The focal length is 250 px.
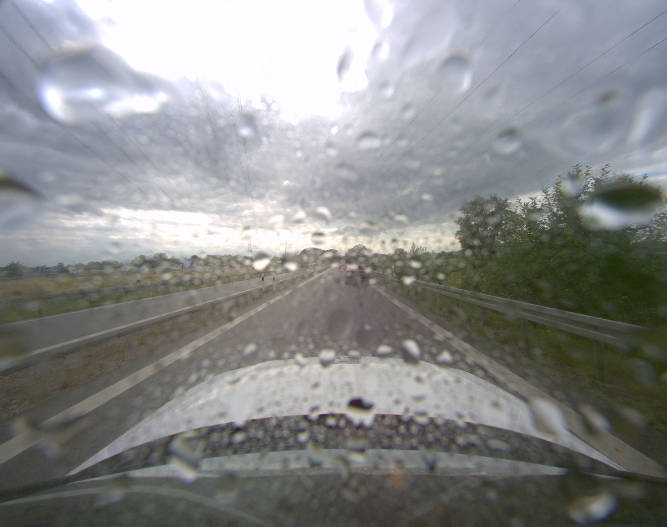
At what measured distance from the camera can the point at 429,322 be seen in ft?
20.7

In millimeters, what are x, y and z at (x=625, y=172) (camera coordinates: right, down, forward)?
(7079, -2177, 6137)

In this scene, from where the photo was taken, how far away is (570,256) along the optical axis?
17.4 ft

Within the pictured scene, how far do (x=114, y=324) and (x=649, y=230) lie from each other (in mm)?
12467

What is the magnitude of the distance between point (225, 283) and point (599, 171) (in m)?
26.6

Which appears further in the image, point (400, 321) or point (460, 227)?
point (460, 227)

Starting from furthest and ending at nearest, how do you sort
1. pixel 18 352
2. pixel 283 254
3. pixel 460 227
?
pixel 460 227
pixel 283 254
pixel 18 352

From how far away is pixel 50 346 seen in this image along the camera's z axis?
5207 mm

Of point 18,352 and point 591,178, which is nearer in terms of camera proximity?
point 18,352

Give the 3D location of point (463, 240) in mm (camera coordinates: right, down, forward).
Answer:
(39018, -6447, 77895)

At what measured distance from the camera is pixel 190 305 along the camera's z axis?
999cm

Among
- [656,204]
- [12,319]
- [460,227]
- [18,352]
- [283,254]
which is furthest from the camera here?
[460,227]

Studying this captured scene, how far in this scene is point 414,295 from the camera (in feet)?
35.0

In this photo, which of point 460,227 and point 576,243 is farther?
point 460,227

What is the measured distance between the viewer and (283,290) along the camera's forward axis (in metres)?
15.3

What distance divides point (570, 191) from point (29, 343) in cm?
1325

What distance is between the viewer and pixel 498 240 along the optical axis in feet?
28.6

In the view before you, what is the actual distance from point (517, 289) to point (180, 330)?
9.34 meters

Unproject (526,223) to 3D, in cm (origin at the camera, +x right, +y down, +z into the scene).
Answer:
(515, -104, 683)

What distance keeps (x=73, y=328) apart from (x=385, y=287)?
13587 millimetres

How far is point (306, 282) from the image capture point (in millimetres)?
20224

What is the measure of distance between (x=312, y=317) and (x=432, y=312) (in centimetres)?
360

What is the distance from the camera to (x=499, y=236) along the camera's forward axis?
307 inches
